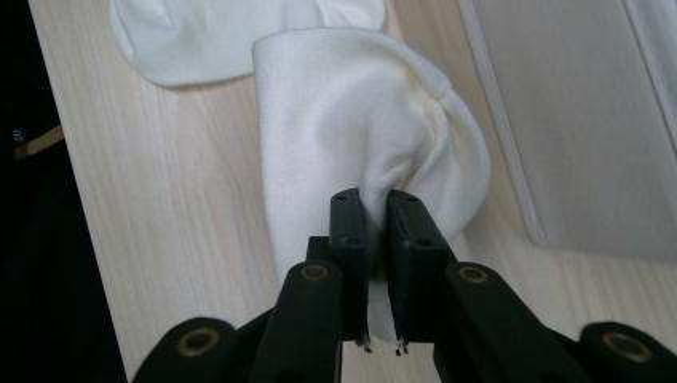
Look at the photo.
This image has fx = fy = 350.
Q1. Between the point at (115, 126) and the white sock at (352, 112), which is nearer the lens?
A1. The white sock at (352, 112)

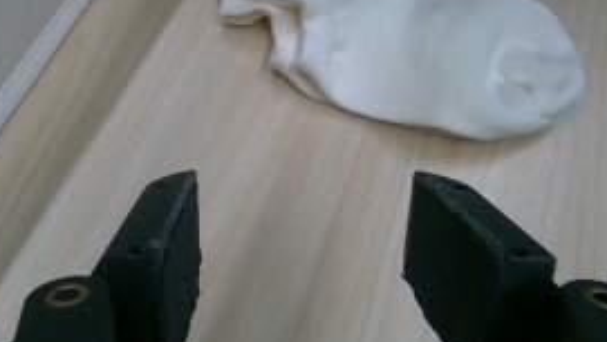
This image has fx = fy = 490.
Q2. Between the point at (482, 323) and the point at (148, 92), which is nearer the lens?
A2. The point at (482, 323)

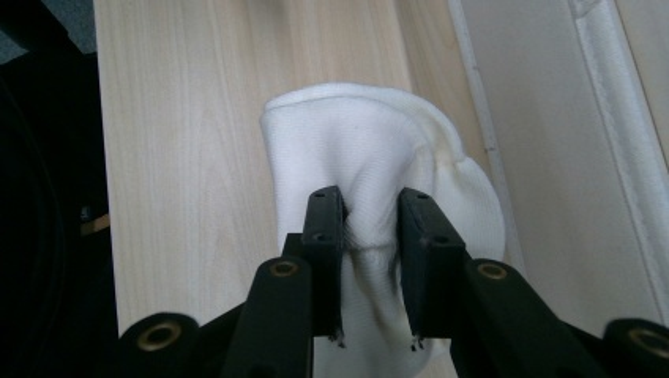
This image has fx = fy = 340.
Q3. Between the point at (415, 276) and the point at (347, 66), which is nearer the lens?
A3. The point at (415, 276)

